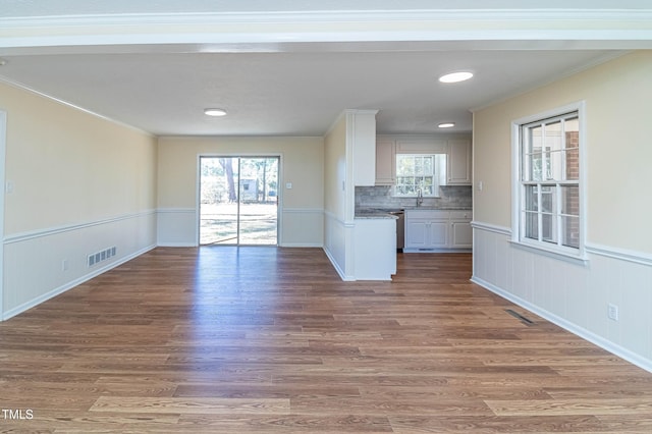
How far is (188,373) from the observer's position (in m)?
2.45

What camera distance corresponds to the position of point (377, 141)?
7273 millimetres

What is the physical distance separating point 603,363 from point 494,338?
0.73 metres

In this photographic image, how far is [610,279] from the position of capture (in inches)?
112

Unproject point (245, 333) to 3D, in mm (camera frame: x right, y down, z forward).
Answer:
(-698, 1006, 3139)

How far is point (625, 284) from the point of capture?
272 centimetres

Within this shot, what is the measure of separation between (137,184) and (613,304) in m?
6.94

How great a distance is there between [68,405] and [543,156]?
14.3ft

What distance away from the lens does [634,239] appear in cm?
265

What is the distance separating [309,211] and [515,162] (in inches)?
179

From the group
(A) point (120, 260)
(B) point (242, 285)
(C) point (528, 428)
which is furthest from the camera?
(A) point (120, 260)

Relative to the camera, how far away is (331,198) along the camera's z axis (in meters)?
6.51

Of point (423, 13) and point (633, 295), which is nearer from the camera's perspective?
point (423, 13)

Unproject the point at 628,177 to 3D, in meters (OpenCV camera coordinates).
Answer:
(2.24, -0.29, 2.69)

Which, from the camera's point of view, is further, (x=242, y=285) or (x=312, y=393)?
(x=242, y=285)

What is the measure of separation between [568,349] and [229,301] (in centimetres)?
320

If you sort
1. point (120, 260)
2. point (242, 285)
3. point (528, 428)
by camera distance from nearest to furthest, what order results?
point (528, 428)
point (242, 285)
point (120, 260)

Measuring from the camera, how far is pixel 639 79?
8.61 feet

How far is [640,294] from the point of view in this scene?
2611 millimetres

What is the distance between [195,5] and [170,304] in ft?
9.76

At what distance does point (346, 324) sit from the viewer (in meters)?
3.39

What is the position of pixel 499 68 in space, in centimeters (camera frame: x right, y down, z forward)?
(151, -129, 316)

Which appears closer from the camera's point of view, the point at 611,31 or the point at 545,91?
the point at 611,31
